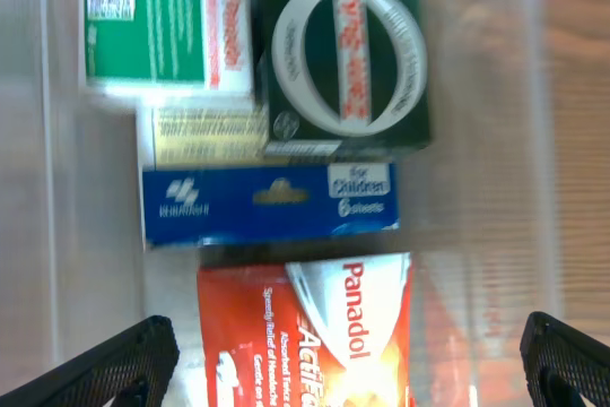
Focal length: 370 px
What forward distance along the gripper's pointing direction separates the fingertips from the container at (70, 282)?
2.1 inches

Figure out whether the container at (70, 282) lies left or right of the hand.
left

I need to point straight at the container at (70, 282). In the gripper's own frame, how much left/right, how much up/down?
4.5 inches to the left, 1.0 inches down

